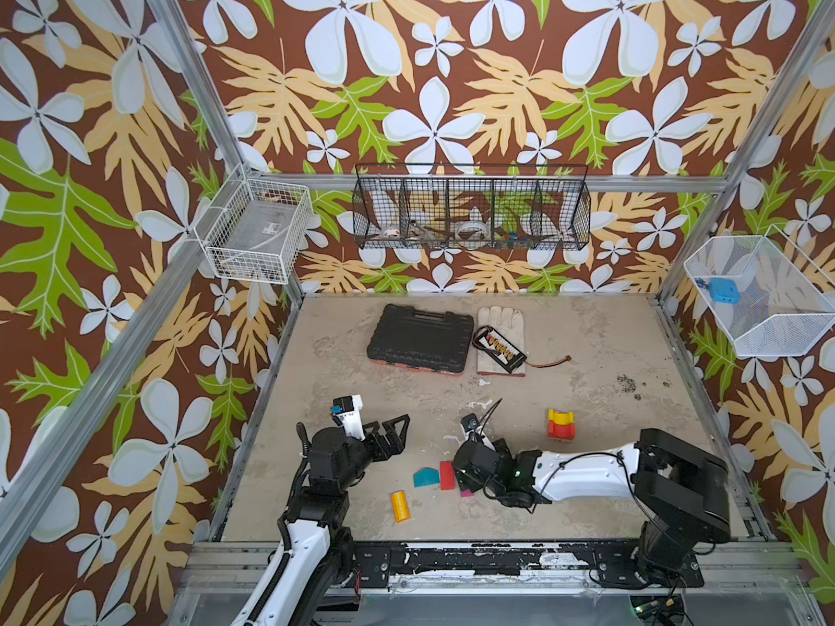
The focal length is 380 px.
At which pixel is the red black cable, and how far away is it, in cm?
(569, 357), 107.4 cm
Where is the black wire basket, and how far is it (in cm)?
(404, 205), 97.8 cm
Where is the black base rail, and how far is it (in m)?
(446, 564), 0.763 m
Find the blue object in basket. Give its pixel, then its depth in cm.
(722, 289), 87.5 cm
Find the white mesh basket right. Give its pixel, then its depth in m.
(771, 301), 0.827 m
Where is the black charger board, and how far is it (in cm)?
(501, 350), 105.6 cm
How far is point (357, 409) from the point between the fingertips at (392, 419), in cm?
10.6
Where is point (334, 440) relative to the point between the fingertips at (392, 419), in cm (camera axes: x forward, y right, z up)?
-18.6, -6.4, 0.6
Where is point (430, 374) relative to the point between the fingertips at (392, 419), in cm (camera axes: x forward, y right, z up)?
18.8, 6.9, 7.8
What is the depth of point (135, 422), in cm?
63.0
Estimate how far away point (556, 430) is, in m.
0.905
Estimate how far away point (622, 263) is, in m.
1.169
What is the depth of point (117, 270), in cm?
60.0
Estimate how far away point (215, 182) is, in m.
0.849
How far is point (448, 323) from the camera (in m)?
1.090
